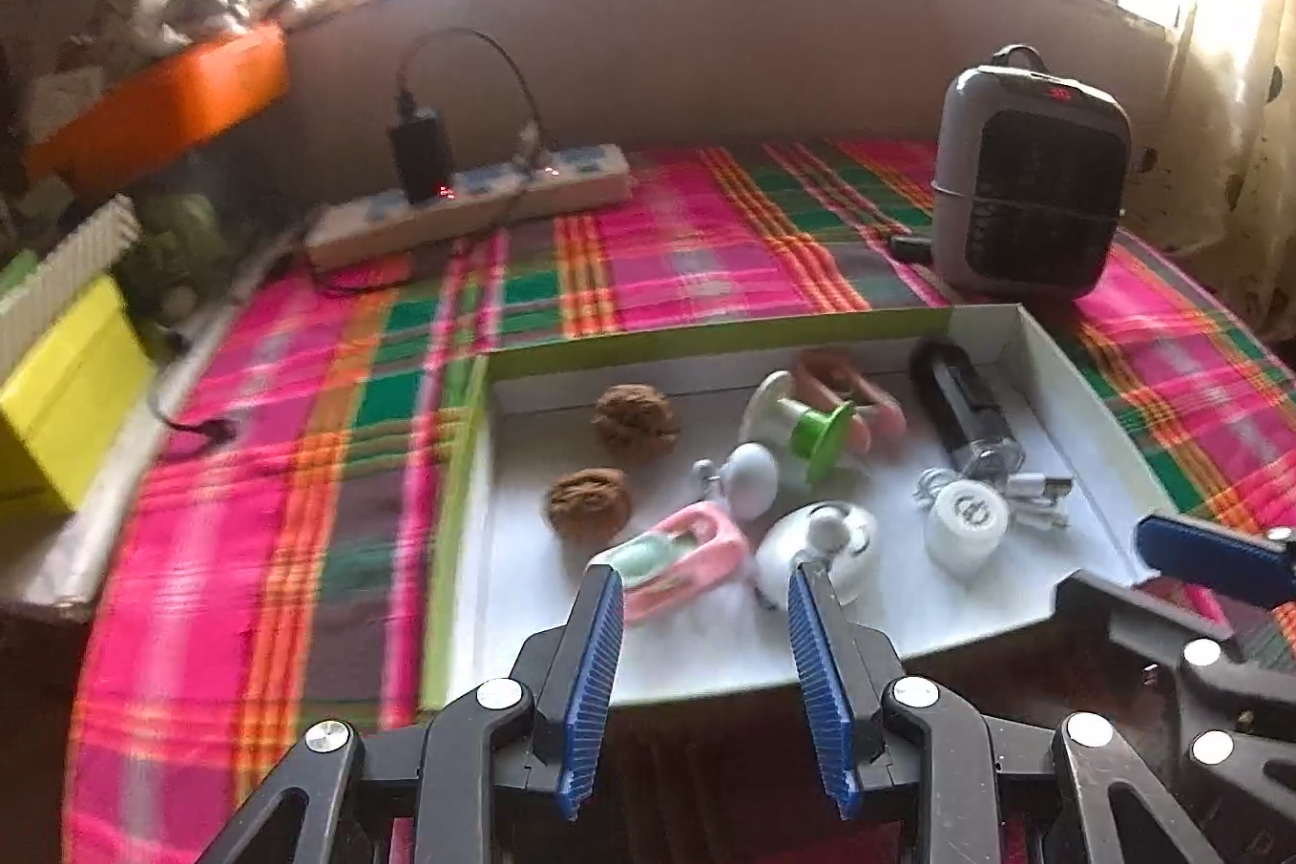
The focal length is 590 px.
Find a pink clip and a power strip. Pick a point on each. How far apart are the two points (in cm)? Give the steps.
Pink clip: pixel (828, 378), depth ≈ 23.6 cm
Power strip: pixel (579, 179), depth ≈ 38.9 cm
Offset across the image ≈ 21.1 cm
Depth offset = 38.9 - 23.6 = 15.3 cm
Total distance = sqrt(offset across the image^2 + depth offset^2) = sqrt(21.1^2 + 15.3^2) = 26.1 cm
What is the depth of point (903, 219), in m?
0.388
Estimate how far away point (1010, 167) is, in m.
0.253
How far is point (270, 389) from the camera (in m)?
0.267
